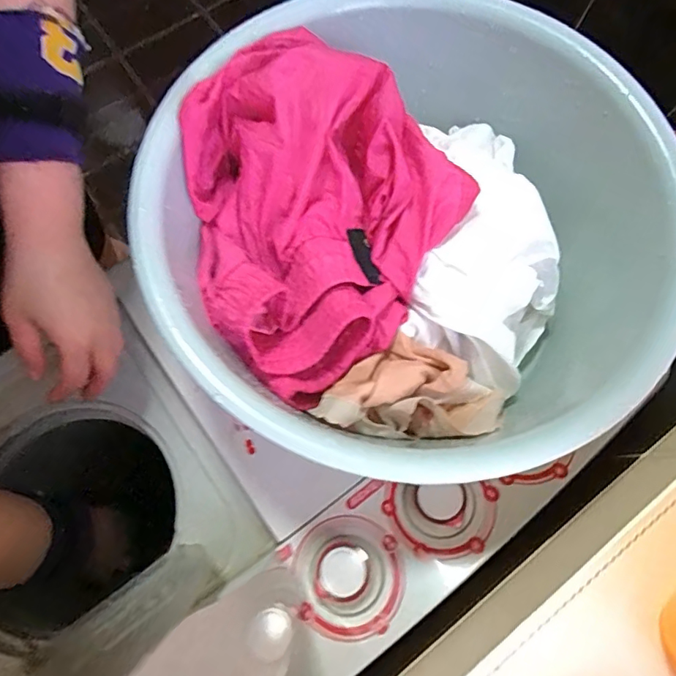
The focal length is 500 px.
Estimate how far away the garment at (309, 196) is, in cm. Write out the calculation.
Edge pixels: (191, 89), (392, 343)
Physical span ≈ 25.0 cm
Span in pixels = √((392 - 191)² + (343 - 89)²) = 324 px
Distance from the camera = focal length · physical span / span in pixels = 500 · 25.0 / 324 = 38.6 cm
